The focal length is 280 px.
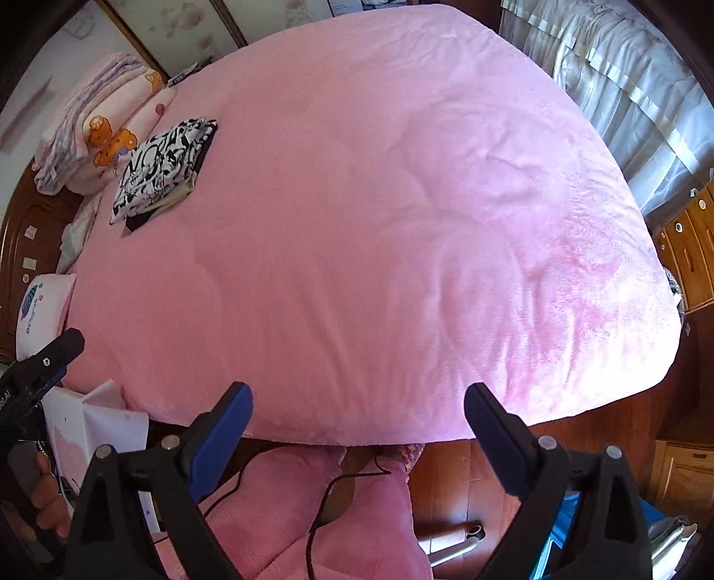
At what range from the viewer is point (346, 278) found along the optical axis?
1.166ft

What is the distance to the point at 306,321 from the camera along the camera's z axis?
354 mm

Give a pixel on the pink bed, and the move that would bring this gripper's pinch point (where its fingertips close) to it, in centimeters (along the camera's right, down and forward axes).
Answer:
(379, 246), offset (2.6, -11.7, 22.7)

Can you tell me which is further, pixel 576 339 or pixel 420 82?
pixel 420 82

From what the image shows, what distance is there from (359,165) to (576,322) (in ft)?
1.276

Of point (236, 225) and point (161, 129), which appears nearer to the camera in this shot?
point (236, 225)

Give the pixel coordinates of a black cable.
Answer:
(310, 541)

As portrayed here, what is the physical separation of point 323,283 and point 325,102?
41.6 cm

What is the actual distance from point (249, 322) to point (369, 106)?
1.480 ft

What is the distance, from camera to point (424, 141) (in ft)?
1.250

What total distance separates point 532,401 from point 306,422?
298 mm

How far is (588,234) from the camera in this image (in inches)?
10.68

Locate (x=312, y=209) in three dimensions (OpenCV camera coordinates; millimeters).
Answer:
(-70, -148, 396)

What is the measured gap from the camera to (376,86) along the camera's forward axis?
441 millimetres

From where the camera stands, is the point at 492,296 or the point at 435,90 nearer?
the point at 492,296

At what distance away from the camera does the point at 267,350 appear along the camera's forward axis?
0.357 metres

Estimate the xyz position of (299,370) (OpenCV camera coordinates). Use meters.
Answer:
(-0.076, 0.082, 0.342)

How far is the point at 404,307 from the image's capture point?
331 millimetres

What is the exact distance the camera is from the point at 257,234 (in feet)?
1.337
